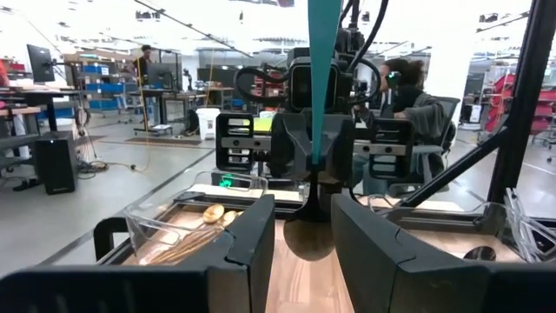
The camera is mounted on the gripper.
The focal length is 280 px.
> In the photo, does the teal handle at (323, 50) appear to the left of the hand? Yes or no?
no
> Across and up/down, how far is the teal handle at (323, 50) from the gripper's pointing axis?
15 mm to the right, 59 mm up
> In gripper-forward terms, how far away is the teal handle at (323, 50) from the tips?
~81 mm
